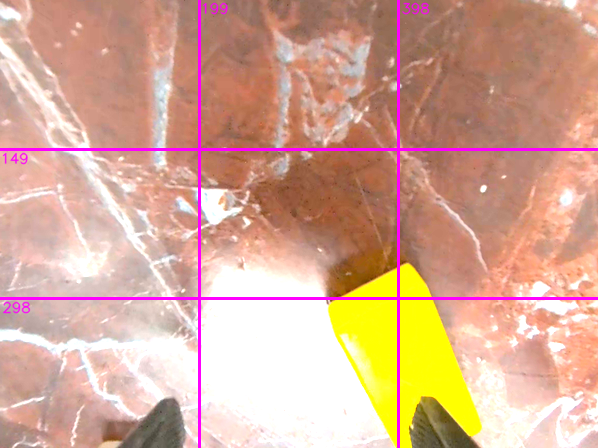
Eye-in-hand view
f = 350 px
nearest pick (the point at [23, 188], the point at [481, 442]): the point at [23, 188]
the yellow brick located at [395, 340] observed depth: 10 centimetres
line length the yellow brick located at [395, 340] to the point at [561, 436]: 10 centimetres
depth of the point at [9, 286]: 10 centimetres
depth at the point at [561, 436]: 14 centimetres
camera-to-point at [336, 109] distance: 9 centimetres
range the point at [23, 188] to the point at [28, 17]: 4 centimetres
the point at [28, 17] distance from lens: 8 centimetres
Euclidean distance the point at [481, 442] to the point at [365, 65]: 14 centimetres
